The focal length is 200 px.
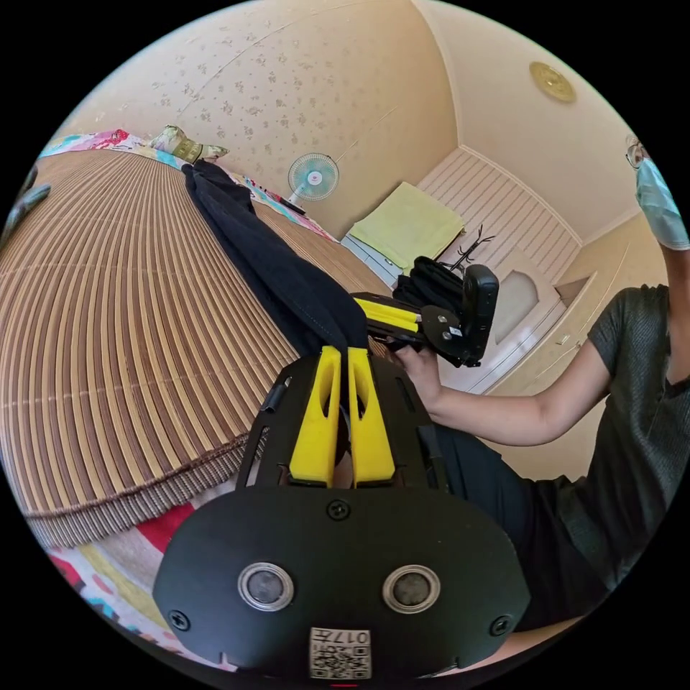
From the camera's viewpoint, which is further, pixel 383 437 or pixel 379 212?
pixel 379 212

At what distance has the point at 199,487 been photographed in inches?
2.62

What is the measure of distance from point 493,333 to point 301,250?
2.084 m

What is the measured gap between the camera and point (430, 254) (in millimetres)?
1677

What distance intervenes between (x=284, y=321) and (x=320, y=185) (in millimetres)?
1429

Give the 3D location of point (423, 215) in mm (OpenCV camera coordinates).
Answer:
(731, -1310, 1618)

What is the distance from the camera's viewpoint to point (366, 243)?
1.821 meters

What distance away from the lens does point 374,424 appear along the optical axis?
0.077m

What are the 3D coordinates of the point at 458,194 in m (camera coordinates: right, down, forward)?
(1.245, -1.758, 1.660)

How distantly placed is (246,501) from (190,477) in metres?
0.050

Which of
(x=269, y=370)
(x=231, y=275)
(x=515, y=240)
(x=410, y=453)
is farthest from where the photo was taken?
(x=515, y=240)

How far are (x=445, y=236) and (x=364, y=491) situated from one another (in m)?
2.117

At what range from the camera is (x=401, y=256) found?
175.2 cm

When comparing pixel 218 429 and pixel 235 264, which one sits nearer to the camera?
pixel 218 429

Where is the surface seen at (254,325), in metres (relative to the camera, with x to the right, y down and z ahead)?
(-0.085, -0.024, 0.173)

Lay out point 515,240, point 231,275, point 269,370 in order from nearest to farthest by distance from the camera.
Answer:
point 269,370 → point 231,275 → point 515,240

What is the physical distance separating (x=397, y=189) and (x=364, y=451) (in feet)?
7.784

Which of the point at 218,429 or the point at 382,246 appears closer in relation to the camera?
the point at 218,429

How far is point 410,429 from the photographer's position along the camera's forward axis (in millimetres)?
75

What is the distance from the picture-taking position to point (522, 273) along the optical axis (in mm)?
1559

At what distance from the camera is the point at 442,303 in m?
0.867

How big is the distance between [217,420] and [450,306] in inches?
38.66

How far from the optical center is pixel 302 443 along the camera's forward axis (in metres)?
0.070
